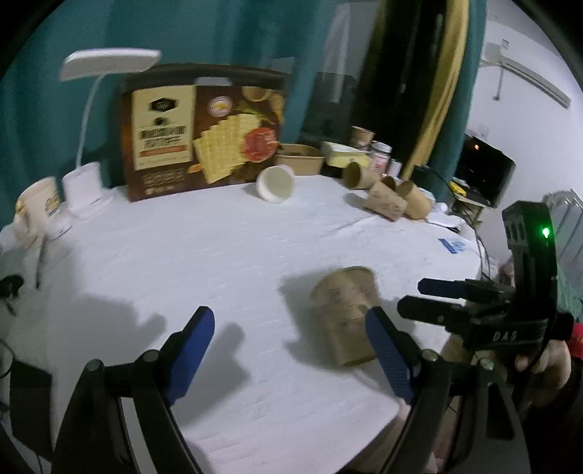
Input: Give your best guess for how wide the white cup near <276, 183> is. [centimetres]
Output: roughly 7.7 cm
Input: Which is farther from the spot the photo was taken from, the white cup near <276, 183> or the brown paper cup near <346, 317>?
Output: the white cup
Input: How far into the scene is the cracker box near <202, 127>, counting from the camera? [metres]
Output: roughly 0.347 m
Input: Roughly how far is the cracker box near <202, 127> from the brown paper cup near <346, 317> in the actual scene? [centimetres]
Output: roughly 38.7 cm
